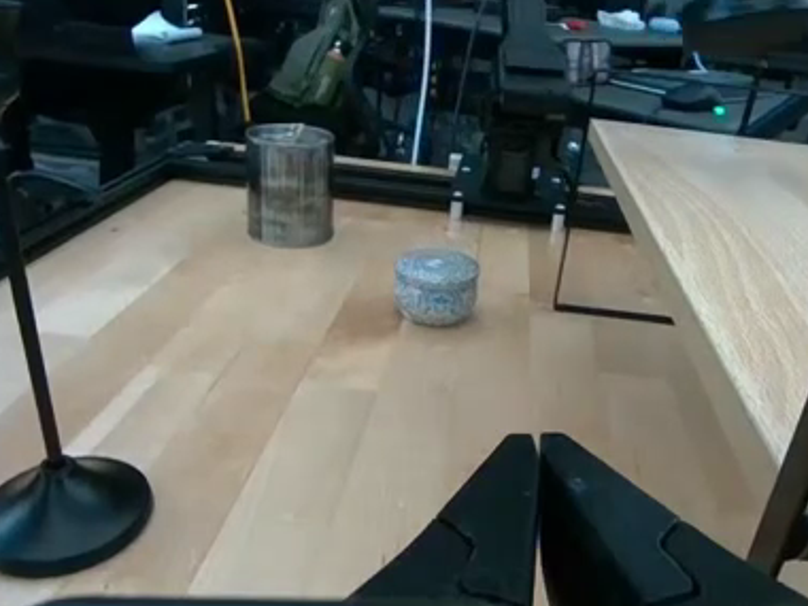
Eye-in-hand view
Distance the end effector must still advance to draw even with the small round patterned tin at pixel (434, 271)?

Around 38.7 centimeters to go.

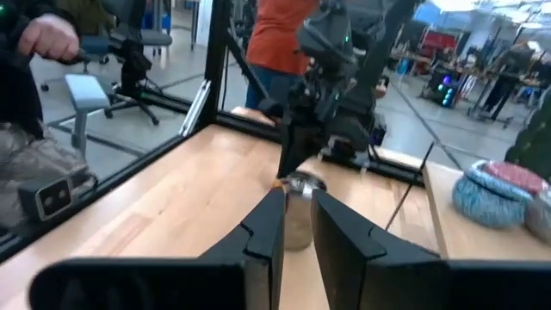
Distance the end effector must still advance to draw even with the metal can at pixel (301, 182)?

Around 26.1 centimeters to go.

